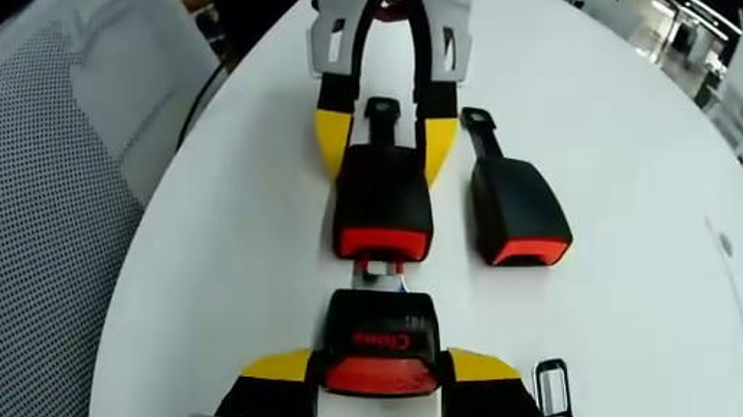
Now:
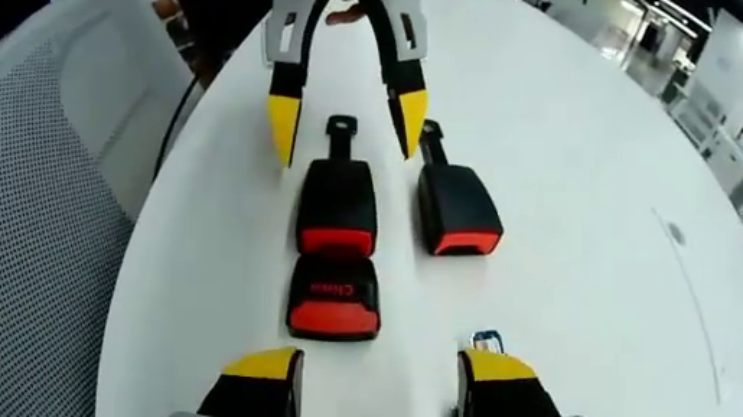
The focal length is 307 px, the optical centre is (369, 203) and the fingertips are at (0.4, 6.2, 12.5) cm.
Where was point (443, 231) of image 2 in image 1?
[506, 238]
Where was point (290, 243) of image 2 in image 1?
[324, 244]
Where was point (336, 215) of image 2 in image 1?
[384, 213]
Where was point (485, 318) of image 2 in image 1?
[550, 343]
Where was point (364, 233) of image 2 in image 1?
[416, 234]
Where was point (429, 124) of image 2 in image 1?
[478, 114]
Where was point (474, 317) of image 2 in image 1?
[538, 341]
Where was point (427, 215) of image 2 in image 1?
[486, 218]
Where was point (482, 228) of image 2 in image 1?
[550, 235]
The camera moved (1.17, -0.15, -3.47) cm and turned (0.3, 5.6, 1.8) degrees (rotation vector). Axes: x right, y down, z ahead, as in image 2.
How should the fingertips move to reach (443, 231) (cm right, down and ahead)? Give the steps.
In image 1: (506, 238)
Lens distortion: too large to triangulate
Depth ≈ 19.3 cm
Right of the camera ≈ 4.8 cm
Down from the camera ≈ 1.8 cm
From the fingertips = (right, down, depth) - fingertips = (4.8, 1.8, 19.3) - (0.4, 6.2, 12.5) = (4.4, -4.4, 6.8) cm
Between the fingers? no
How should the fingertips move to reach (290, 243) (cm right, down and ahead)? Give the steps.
In image 1: (324, 244)
Lens distortion: small
Without the rotation = (324, 244) rotated by (-0.3, -5.6, -1.8) degrees = (294, 248)
Parallax in y = 248 - 243 = 5 px, too small to triangulate
Depth ≈ 20.7 cm
Right of the camera ≈ -5.5 cm
Down from the camera ≈ 2.8 cm
From the fingertips = (right, down, depth) - fingertips = (-5.5, 2.8, 20.7) - (0.4, 6.2, 12.5) = (-5.9, -3.4, 8.2) cm
Between the fingers? no
